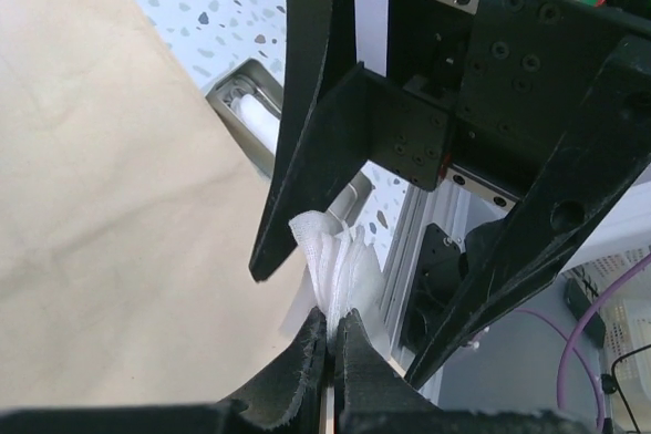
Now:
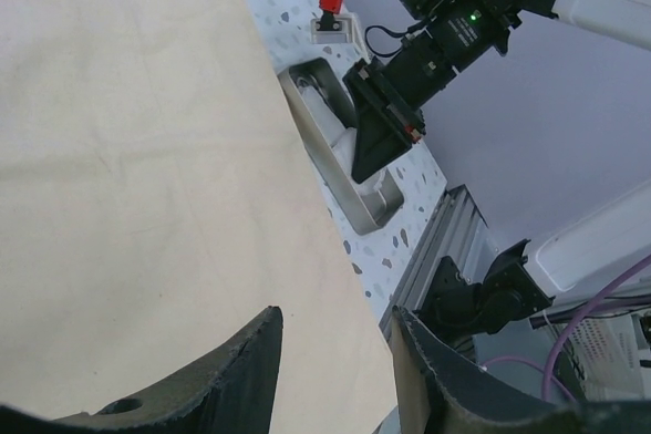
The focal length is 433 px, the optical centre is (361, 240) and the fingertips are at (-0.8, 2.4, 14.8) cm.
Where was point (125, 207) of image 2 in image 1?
[73, 304]
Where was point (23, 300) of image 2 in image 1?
out of view
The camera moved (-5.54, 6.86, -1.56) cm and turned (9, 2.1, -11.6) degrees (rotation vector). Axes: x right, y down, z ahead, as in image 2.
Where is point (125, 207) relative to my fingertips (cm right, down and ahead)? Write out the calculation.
Same point in image 1: (73, 304)
Lens distortion: small
With the camera's turn undone = (73, 304) rotated by (-9, -2.1, 11.6) degrees = (27, 313)
Parallax in y = 313 - 207 = 106 px
Pixels from centre = 313 - 240 = 73 px
Depth = (focal length * move down - pixels from centre * move ahead) / parallax = (433 * 6.86 - 73 * (-1.56)) / 106 = (2970.38 - (-113.88)) / 106 = 3084.26 / 106 = 29.1 cm
Right of the camera = (x - centre x) * depth / focal length = (125 - 361) * 29.1 / 433 = -15.9 cm
Down from the camera = (y - centre y) * depth / focal length = (207 - 240) * 29.1 / 433 = -2.2 cm
From the fingertips = (right, down, depth) - fingertips = (-15.9, -2.2, 29.1) - (-0.8, 2.4, 14.8) = (-15.1, -4.6, 14.3) cm
Between the fingers? no
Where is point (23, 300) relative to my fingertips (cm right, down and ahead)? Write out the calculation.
Same point in image 1: out of view, so can't triangulate
Estimated depth ~ 23.2 cm
Right of the camera ~ -18.4 cm
Down from the camera ~ 3.3 cm
From the fingertips = (right, down, depth) - fingertips = (-18.4, 3.3, 23.2) - (-0.8, 2.4, 14.8) = (-17.6, 0.9, 8.4) cm
Between the fingers? no
